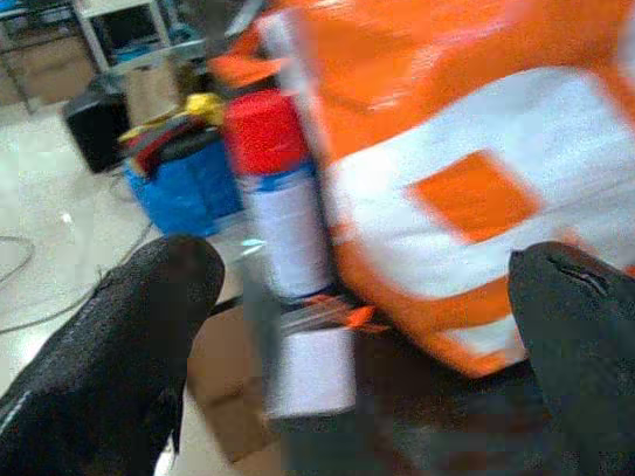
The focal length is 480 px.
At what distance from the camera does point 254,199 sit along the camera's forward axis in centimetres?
36.5

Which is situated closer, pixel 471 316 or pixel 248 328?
pixel 471 316

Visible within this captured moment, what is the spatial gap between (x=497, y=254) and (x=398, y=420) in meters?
0.142

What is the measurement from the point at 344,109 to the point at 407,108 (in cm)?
3.8

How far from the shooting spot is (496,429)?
314 millimetres

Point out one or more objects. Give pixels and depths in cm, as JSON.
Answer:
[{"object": "red-capped spray can", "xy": [276, 204], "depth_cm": 36.4}]

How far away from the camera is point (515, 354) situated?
0.326 metres

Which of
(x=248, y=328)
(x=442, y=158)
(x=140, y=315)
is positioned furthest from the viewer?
(x=248, y=328)

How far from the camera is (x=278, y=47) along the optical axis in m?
0.254

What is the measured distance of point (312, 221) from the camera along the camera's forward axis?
37.8 centimetres

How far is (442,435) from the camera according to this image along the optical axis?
320 millimetres

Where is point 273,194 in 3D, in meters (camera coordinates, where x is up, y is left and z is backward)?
(0.033, 0.034, -0.359)

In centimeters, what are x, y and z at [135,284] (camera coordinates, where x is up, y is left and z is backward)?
(-0.7, 2.8, -7.3)

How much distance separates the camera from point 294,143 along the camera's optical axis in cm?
33.6

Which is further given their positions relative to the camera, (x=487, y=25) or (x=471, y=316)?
(x=471, y=316)

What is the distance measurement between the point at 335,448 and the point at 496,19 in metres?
0.283

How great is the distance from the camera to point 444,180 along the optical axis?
0.830 ft

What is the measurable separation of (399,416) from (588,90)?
23.9 cm
